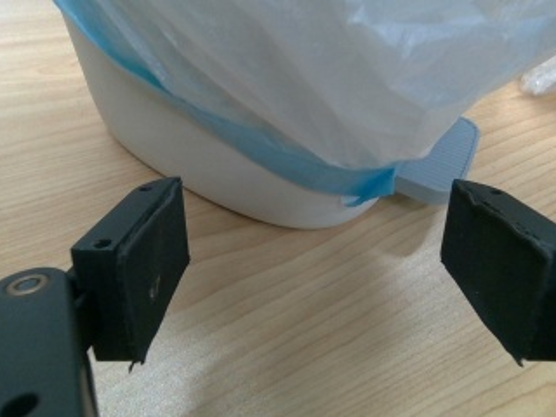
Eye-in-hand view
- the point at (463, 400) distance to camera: 145 mm
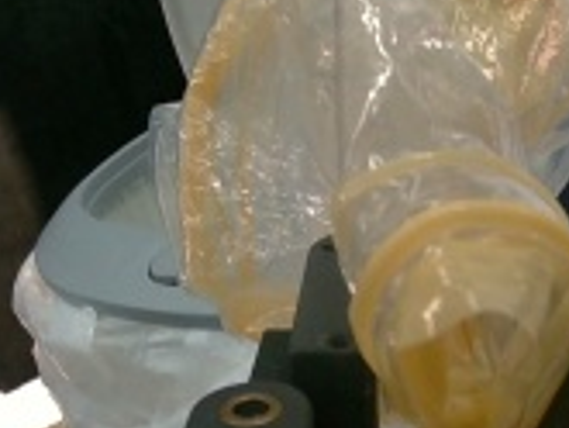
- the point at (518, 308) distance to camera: 72 mm
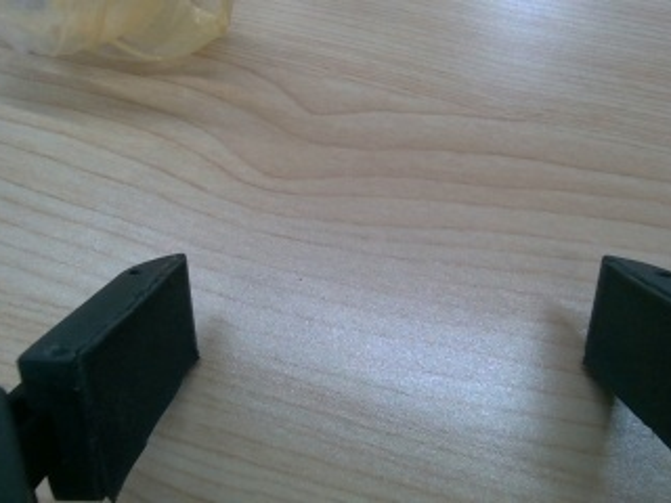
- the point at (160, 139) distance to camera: 131 mm
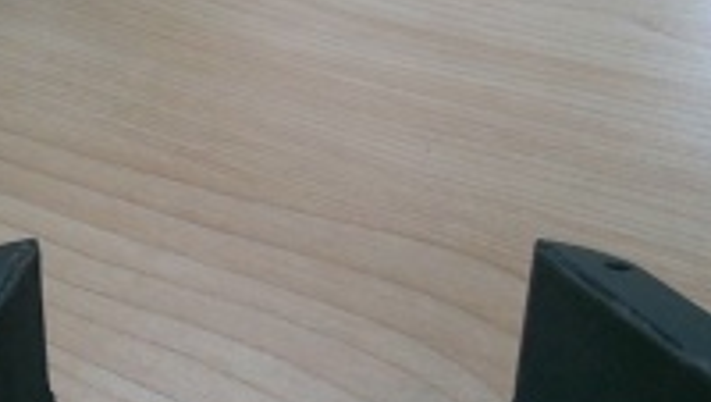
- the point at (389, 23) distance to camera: 246 mm
